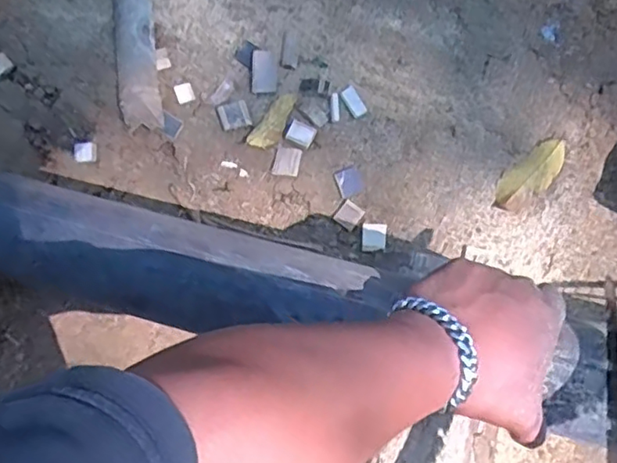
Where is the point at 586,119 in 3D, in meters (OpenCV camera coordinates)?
(0.309, -0.125, 0.679)

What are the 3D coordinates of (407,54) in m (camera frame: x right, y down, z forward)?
(0.113, -0.201, 0.695)

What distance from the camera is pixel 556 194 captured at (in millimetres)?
661

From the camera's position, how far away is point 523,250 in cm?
64.6

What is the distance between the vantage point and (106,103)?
0.68m

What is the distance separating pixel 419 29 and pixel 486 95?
0.356 feet

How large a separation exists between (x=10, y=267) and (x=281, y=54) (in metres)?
0.37

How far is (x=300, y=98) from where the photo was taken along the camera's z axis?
0.68m

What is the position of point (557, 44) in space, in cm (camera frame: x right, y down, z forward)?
(28.1, -21.2, 69.1)

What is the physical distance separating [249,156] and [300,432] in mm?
448

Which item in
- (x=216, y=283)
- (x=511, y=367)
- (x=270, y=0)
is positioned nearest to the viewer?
(x=511, y=367)

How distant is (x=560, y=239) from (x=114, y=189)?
481mm

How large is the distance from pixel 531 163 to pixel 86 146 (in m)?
0.49

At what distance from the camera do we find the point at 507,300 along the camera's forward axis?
1.303 feet

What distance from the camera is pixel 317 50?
0.70 meters

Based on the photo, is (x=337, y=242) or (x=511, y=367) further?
(x=337, y=242)

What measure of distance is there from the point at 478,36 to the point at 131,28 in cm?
39.1

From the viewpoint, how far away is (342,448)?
0.28 meters

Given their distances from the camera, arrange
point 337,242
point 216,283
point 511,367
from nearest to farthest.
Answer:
point 511,367, point 216,283, point 337,242

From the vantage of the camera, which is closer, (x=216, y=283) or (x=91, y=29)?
(x=216, y=283)

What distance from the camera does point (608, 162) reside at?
673 millimetres

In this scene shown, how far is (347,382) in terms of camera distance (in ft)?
0.93
